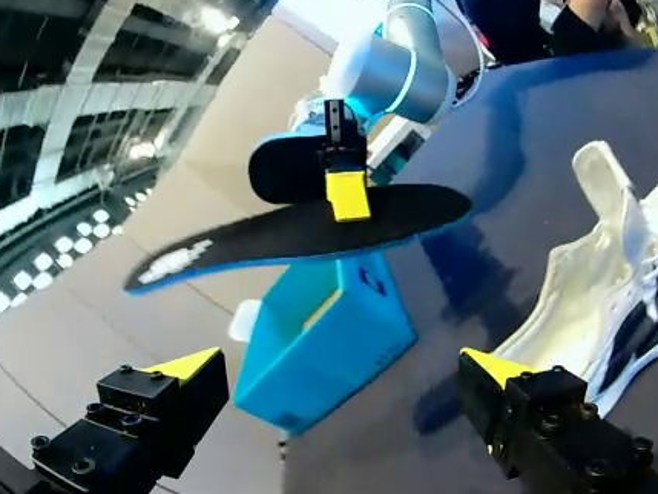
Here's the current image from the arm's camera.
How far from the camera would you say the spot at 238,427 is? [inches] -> 67.5 in
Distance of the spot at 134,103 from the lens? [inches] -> 192.9 in
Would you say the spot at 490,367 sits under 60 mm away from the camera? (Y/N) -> N
